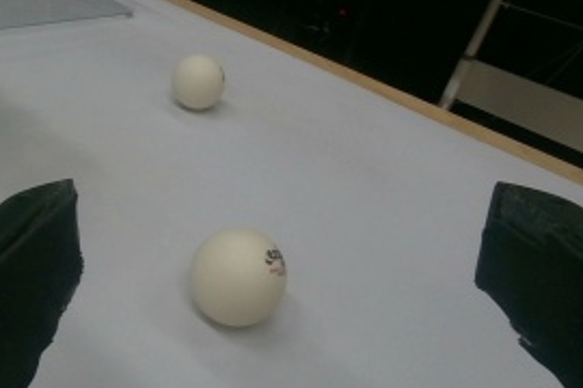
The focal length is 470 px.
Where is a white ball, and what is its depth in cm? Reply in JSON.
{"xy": [238, 261], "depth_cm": 17.8}
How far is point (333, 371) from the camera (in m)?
0.189
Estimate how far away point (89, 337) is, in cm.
18.0
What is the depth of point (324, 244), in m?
0.253
